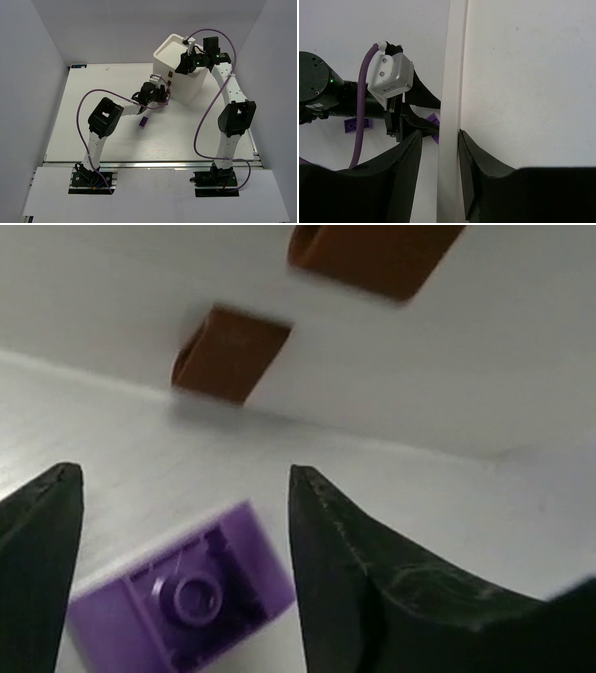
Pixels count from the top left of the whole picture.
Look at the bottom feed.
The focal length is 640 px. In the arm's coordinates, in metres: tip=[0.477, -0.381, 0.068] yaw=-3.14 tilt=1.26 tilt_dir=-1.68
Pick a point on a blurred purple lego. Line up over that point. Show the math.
Blurred purple lego: pixel (181, 604)
Where the gripper would land: (139, 512)
Gap right in the picture ≈ 0.008 m
Gap up in the picture ≈ -0.027 m
Picture right, in the arm's axes = (cos(yaw), sin(yaw)) = (cos(-3.14), sin(-3.14)) = (-1.000, -0.002)
Picture up, in the arm's axes = (-sin(yaw), cos(yaw)) = (0.002, -1.000)
Move = gap right × picture right + gap up × picture up = 0.008 × (-1.000, -0.002) + (-0.027) × (0.002, -1.000) = (-0.008, 0.027) m
Goal = tip + move = (0.477, -0.381) + (-0.008, 0.027) = (0.469, -0.354) m
Length of the move = √((-0.008)² + 0.027²) = 0.028 m
Lined up before the move (within 0.02 m)? 0.028 ≥ 0.02, so no
